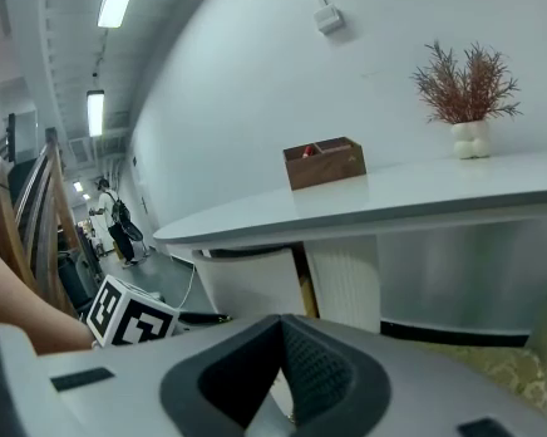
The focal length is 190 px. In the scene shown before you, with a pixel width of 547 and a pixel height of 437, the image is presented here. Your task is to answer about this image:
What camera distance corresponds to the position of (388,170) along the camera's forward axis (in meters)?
0.453

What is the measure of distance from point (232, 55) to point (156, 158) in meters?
1.713

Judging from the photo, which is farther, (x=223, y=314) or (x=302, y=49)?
(x=302, y=49)

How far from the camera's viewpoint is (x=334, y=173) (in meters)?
0.448

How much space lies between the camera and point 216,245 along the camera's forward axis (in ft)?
0.676

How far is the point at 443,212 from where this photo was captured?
4.07 inches

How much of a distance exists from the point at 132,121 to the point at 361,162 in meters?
3.623

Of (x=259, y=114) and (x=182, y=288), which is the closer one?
(x=259, y=114)

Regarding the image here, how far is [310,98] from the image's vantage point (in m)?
0.673

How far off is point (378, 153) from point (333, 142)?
187mm

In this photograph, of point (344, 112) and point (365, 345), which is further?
point (344, 112)

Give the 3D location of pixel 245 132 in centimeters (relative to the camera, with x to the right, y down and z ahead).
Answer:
(-15.4, -46.3, 96.4)

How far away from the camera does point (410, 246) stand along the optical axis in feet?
1.828

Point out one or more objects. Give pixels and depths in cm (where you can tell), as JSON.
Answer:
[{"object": "small vase", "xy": [468, 101]}, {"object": "wooden box", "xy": [324, 162], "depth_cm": 44.2}]

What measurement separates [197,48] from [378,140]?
1.373 metres

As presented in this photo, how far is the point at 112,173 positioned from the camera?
4345 mm

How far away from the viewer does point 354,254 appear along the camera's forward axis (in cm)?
30.4

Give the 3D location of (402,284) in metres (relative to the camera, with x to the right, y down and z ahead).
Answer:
(0.485, 0.251, 0.611)
